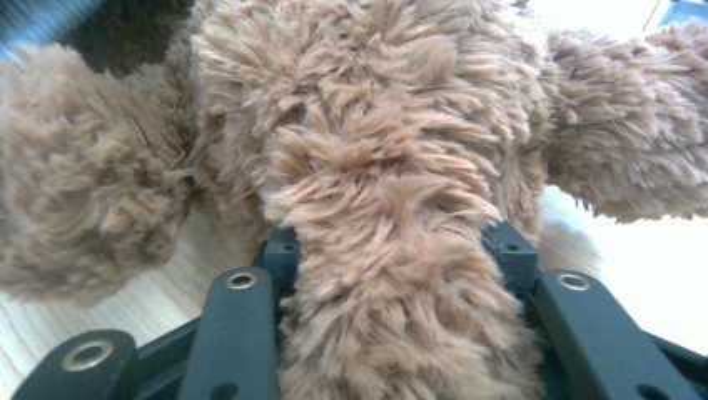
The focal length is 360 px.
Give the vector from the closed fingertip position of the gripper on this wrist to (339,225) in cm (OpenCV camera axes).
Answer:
(-1.2, -0.1, -3.8)

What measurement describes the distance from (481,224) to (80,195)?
95 mm

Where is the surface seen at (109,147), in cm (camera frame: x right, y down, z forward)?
(-6.2, -1.3, 9.1)

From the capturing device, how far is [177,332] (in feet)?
0.21

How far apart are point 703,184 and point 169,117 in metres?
0.16

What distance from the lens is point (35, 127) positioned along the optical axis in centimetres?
8.4

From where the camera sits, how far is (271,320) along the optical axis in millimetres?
61

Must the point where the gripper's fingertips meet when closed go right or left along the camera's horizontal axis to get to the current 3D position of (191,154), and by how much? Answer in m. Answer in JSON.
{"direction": "left", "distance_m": 0.056}

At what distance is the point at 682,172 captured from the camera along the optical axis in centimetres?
10.3

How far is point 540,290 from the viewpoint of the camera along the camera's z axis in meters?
0.07

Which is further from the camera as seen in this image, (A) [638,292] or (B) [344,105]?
(A) [638,292]

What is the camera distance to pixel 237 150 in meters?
0.09

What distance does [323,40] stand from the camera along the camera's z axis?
0.08 metres

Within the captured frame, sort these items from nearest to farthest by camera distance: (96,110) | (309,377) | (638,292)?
(309,377), (96,110), (638,292)

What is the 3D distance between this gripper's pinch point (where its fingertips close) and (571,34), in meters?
0.09

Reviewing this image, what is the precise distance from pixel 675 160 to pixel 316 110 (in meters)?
0.10

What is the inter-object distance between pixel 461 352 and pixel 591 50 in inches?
4.03

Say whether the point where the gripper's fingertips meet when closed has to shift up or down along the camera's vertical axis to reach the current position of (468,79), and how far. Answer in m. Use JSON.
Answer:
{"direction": "up", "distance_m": 0.034}

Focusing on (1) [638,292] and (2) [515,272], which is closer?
(2) [515,272]

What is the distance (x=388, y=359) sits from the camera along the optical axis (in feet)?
0.21

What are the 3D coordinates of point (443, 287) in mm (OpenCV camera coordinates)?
(17, 17, 68)

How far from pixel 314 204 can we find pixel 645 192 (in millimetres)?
110

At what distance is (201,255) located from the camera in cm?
16.1

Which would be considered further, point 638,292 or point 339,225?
point 638,292

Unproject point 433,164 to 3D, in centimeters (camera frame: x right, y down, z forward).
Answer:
(1.7, -0.7, 7.7)

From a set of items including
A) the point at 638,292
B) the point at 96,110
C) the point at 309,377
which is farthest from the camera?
the point at 638,292

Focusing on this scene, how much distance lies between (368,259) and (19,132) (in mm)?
85
